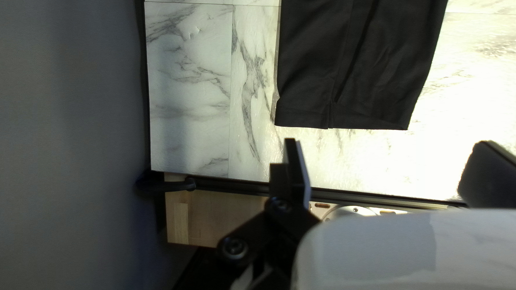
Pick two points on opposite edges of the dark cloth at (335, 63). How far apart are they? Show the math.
Physical size ≈ 24.2 cm
Endpoints: (278, 62), (430, 65)
Apparent size = √((430 - 278)² + (65 - 62)²) = 152 px
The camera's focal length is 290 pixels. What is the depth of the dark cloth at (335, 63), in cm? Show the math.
Distance = focal length × physical size / apparent size = 290 × 24.2 / 152 = 46.2 cm
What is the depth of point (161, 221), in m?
0.661
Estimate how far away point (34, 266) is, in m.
0.357
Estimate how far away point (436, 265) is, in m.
0.064
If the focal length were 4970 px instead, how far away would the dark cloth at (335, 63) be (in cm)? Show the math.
Distance = focal length × physical size / apparent size = 4970 × 24.2 / 152 = 791.3 cm
